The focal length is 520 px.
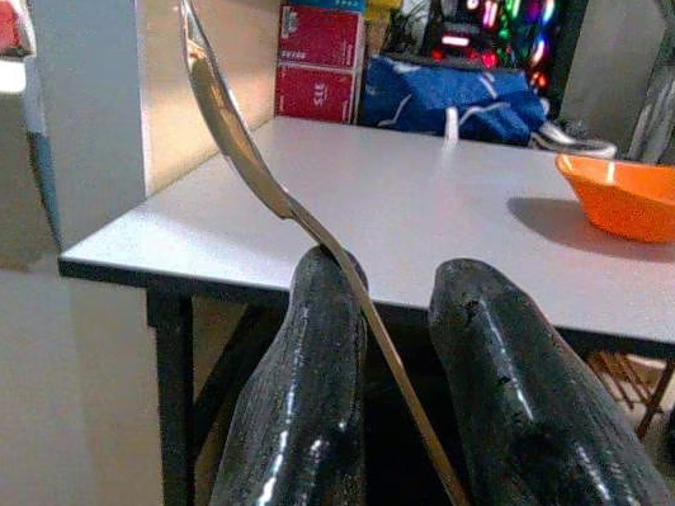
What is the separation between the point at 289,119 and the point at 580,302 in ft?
2.367

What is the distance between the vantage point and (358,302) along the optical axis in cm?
8.2

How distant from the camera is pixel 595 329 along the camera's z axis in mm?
321

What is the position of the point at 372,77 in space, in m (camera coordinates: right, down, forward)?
(0.070, -0.352, 1.019)

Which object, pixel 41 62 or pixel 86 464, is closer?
pixel 41 62

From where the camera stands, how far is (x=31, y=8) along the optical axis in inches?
16.51

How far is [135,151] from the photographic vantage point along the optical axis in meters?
0.460

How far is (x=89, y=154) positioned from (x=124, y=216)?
0.343 ft

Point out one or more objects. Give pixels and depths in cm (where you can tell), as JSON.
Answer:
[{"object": "blue bag", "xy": [456, 93], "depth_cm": 96.3}, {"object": "long thin metal spoon", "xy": [241, 143]}]

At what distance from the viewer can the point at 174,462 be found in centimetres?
48.6

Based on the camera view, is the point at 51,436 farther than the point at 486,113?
No

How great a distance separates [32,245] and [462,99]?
75.6 cm

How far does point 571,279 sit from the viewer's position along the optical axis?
1.292 ft

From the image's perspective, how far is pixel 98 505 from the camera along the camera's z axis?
2.208 feet

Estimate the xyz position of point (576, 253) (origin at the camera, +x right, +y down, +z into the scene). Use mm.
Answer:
(217, 0, 453)

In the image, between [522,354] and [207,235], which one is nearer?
[522,354]

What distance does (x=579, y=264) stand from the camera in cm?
42.7

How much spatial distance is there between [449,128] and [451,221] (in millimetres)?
513
